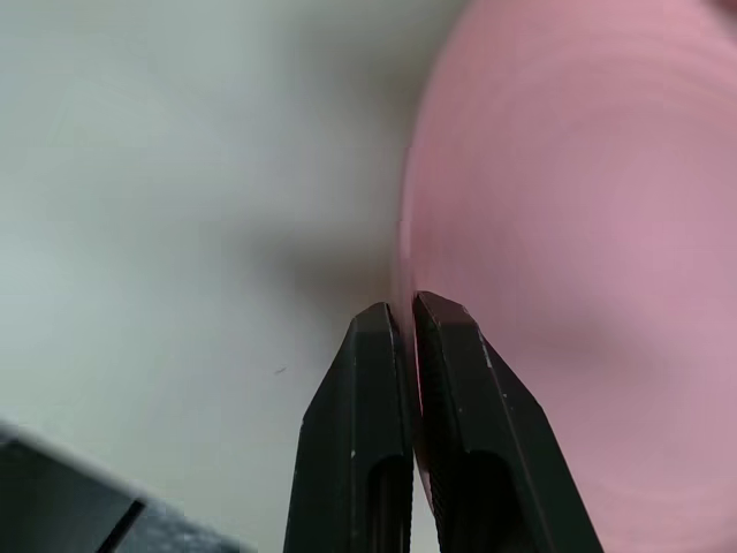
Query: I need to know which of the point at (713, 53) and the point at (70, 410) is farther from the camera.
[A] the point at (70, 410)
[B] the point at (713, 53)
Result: [B] the point at (713, 53)
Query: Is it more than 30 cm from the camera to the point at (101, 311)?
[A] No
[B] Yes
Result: [A] No
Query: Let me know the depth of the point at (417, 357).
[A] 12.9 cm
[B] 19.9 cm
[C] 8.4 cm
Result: [C] 8.4 cm
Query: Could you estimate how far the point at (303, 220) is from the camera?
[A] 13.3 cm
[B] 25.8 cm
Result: [A] 13.3 cm
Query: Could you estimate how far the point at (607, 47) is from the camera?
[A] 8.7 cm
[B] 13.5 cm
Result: [B] 13.5 cm
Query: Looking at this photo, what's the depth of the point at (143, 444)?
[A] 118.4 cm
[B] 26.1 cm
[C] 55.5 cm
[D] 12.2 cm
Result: [D] 12.2 cm
